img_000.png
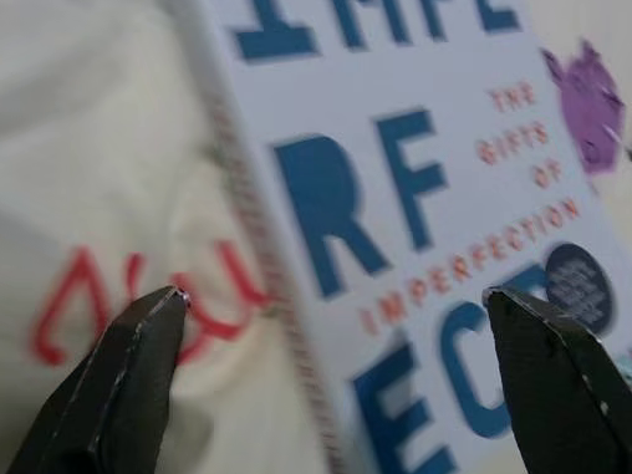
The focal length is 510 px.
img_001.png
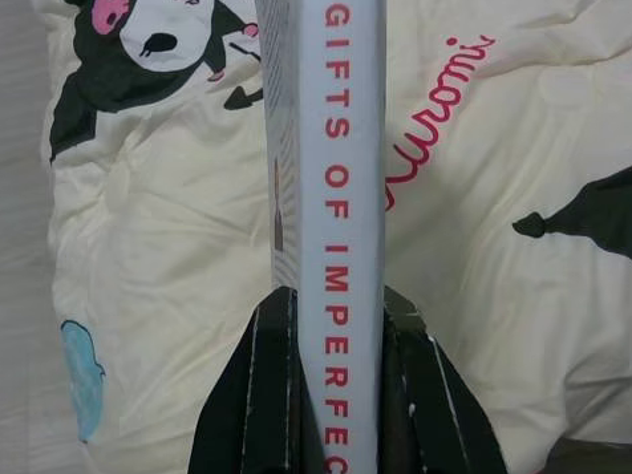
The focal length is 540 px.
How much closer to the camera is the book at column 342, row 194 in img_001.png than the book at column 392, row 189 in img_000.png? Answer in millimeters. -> 62 mm
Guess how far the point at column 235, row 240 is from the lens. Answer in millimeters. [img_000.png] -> Roughly 119 mm
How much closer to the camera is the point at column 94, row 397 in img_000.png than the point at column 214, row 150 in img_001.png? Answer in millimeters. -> 260 mm
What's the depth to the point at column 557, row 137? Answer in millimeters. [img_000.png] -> Roughly 211 mm
